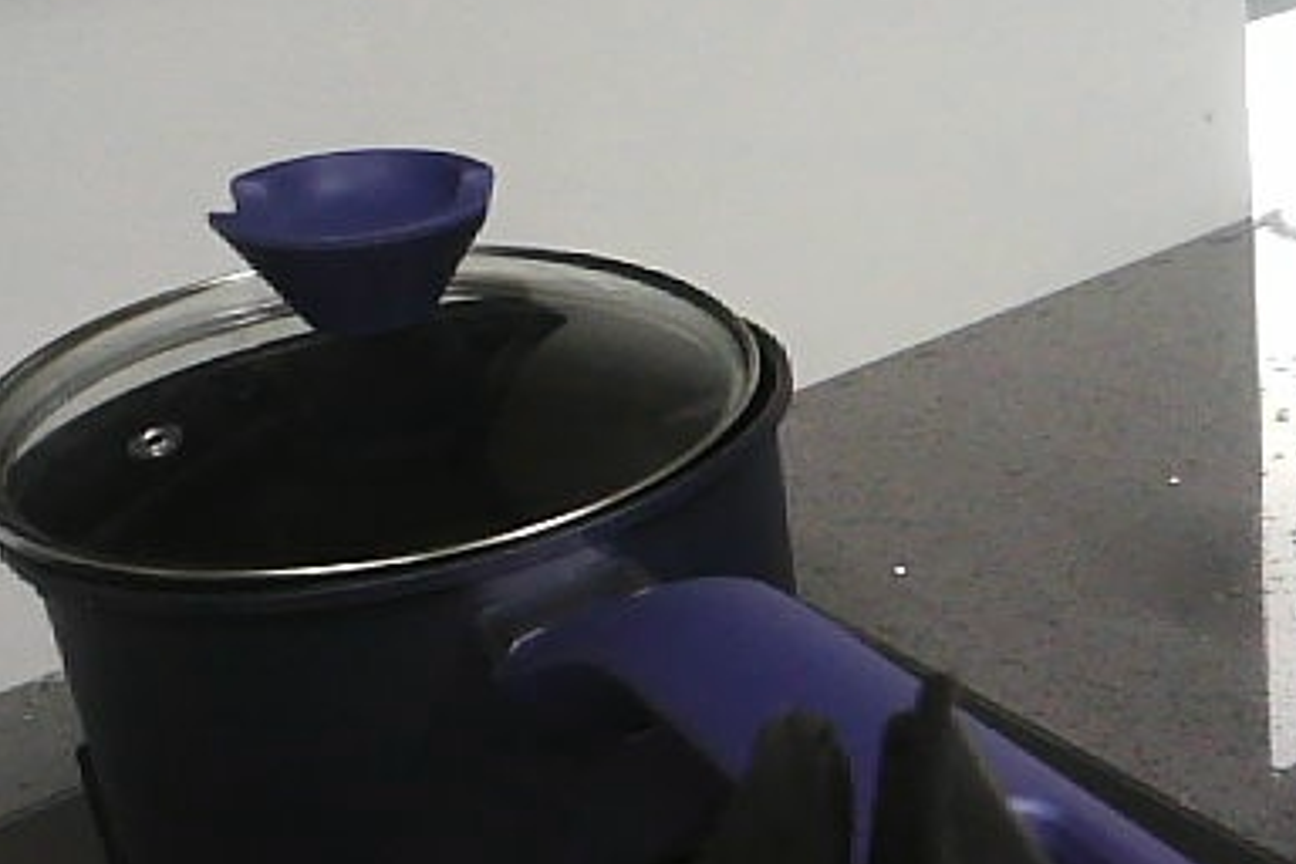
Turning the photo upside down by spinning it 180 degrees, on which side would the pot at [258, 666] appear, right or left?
right
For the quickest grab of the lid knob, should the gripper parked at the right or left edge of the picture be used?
left
